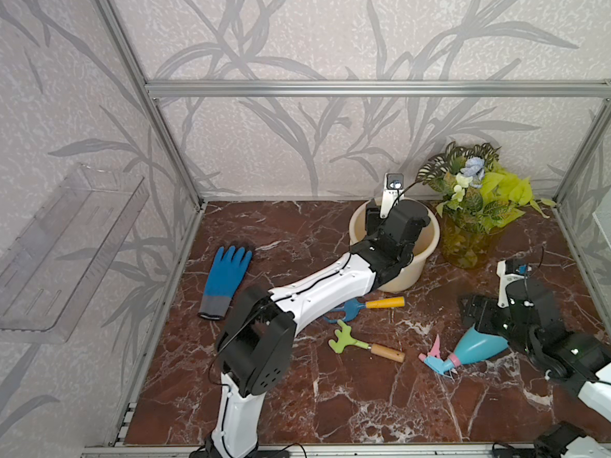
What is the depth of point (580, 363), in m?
0.53
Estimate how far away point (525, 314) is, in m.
0.59
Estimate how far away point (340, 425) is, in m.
0.81
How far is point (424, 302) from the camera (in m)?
1.00
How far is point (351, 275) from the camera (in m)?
0.60
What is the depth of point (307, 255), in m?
1.10
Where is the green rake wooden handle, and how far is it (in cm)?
(344, 338), 92.9 cm
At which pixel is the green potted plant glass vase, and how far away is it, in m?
(479, 197), 0.938 m
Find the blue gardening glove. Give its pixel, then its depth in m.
(226, 271), 1.045 m
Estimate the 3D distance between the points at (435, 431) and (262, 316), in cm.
49.0
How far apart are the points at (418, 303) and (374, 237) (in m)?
0.28
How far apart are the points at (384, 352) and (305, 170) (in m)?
0.60
